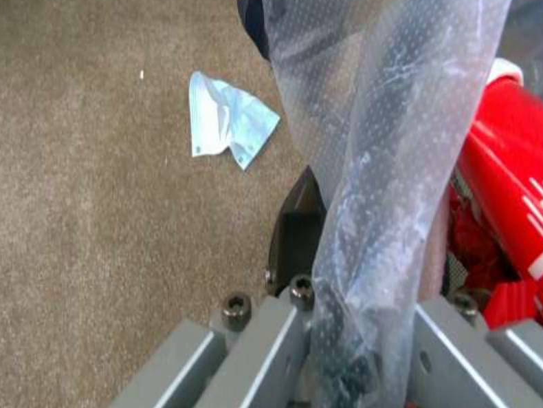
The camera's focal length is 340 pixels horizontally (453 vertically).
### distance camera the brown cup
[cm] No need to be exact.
no brown cup in this image

### Depth of pixel (122,208) from the viewer (cm)? No need to be exact.
43

### Find a blue-white paper scrap. Give the pixel, then the depth in cm.
(227,123), 45 centimeters

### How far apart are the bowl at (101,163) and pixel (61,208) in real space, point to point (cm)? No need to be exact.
not in this picture

